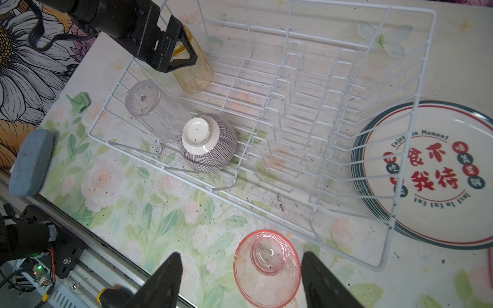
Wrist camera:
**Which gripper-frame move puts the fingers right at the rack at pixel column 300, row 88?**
Right 13.0 centimetres, up 5.6 centimetres, forward 33.2 centimetres

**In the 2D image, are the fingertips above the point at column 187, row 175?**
No

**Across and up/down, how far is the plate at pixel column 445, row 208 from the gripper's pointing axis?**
Right 29.0 centimetres, down 7.4 centimetres

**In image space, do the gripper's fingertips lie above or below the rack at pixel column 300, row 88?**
Below

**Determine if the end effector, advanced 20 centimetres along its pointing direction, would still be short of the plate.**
No

